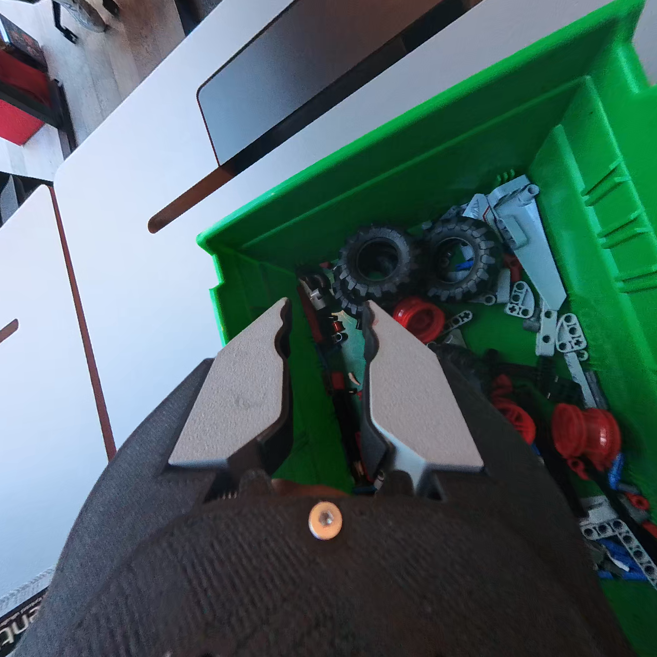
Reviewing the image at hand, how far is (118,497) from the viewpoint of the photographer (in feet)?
0.186

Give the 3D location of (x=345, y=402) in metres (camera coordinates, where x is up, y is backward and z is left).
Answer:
(-0.063, -0.234, -0.014)

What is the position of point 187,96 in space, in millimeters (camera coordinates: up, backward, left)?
(256, -304, 156)

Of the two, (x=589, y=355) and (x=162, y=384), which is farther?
(x=162, y=384)

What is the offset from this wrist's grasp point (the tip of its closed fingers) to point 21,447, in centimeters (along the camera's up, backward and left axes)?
(-20.2, -28.1, 48.2)

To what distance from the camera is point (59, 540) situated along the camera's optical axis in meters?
0.395

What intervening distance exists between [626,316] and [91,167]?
555mm

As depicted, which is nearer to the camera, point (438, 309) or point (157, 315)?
point (438, 309)

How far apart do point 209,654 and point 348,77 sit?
334 millimetres

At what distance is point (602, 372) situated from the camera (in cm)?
16.9

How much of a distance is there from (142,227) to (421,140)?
334 mm

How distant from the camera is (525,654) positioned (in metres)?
0.037

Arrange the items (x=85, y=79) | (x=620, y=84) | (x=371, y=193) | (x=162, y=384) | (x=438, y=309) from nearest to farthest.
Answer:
1. (x=620, y=84)
2. (x=371, y=193)
3. (x=438, y=309)
4. (x=162, y=384)
5. (x=85, y=79)

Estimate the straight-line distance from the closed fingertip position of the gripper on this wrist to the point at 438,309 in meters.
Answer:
0.084

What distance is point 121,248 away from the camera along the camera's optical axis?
0.345m

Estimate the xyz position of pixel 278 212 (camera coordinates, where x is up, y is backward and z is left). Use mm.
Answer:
(68, -162, 29)

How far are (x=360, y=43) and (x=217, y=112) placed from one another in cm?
15.4

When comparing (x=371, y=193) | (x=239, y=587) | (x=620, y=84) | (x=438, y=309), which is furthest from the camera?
(x=438, y=309)

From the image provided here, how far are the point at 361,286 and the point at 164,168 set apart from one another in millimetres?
299

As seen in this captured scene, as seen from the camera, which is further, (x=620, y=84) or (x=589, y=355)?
(x=589, y=355)

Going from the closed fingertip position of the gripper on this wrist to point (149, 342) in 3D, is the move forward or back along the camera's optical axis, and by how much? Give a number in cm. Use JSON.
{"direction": "forward", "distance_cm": 17.6}

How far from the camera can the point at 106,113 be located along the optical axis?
1517mm

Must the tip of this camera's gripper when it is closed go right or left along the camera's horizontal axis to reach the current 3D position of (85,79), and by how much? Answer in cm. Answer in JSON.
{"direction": "left", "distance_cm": 140.0}

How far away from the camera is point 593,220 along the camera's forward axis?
14.0 cm

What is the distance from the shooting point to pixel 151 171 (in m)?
0.326

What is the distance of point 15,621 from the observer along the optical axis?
0.815 feet

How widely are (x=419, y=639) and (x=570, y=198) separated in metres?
0.199
